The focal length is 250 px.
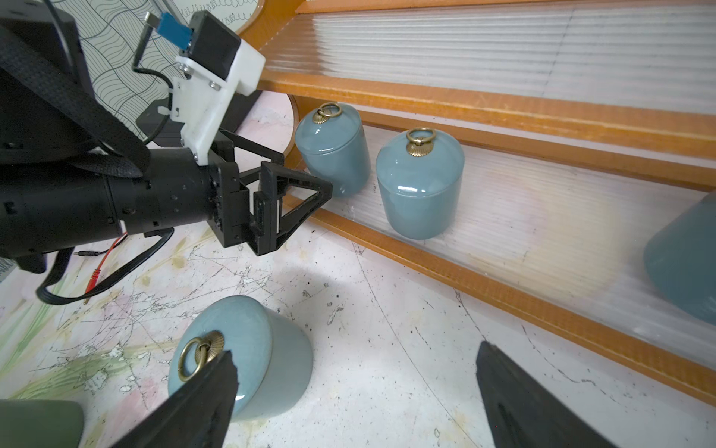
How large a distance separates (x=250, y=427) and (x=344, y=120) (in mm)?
286

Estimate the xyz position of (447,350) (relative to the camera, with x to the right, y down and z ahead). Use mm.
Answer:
(82, 107, 221)

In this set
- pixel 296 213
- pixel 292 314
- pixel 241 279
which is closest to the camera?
pixel 296 213

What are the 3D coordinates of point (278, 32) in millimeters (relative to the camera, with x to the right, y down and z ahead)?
(-85, -194, 280)

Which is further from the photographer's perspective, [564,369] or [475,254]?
[475,254]

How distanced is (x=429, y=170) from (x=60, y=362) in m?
0.490

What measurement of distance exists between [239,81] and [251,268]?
0.208 metres

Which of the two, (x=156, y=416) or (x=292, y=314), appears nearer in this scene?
(x=156, y=416)

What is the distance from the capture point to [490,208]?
0.907 ft

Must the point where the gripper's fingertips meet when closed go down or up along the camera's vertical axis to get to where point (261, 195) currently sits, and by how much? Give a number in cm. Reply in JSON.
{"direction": "up", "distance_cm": 6.7}

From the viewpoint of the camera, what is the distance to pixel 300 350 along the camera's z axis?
222 mm

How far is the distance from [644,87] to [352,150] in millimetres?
203

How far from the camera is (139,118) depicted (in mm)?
477

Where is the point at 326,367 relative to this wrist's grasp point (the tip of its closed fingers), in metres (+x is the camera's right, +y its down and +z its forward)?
(-0.027, 0.081, 0.143)

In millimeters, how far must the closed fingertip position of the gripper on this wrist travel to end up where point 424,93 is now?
143

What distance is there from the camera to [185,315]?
30.6 centimetres

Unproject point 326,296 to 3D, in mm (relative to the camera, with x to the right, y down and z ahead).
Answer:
(-30, 79, 274)

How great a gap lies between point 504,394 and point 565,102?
129mm

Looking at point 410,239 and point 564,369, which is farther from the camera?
point 410,239

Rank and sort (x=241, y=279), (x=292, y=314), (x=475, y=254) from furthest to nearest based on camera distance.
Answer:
(x=241, y=279) → (x=292, y=314) → (x=475, y=254)

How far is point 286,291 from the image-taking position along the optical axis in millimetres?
289

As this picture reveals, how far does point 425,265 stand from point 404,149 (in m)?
0.102

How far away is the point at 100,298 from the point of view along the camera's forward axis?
0.354 meters

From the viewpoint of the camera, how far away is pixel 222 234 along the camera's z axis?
194 millimetres

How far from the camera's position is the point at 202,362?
168mm

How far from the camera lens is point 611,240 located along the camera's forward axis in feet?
0.755

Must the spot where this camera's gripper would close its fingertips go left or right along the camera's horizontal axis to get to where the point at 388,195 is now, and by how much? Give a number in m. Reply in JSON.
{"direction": "right", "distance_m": 0.030}
